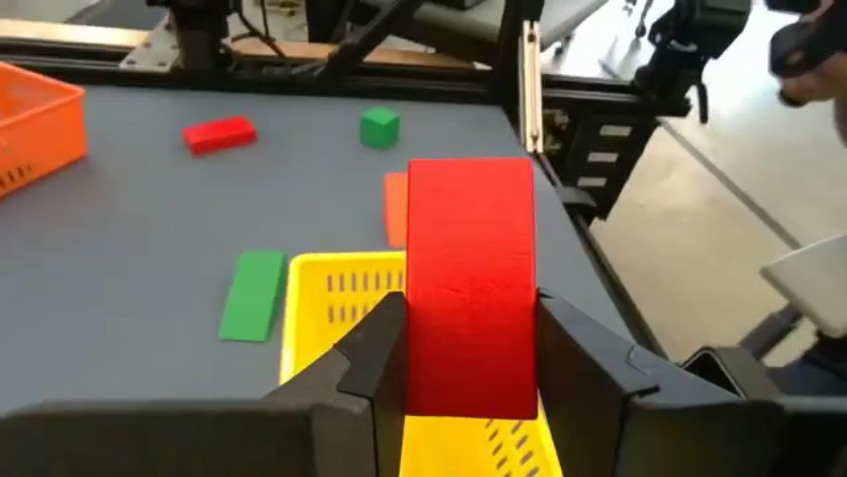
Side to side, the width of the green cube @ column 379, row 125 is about 4.1 centimeters.
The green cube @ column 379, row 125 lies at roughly 42.6 centimeters from the camera.
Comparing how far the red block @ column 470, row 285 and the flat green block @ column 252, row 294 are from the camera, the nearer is the red block.
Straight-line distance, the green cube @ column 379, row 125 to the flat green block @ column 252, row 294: 22.3 centimeters.
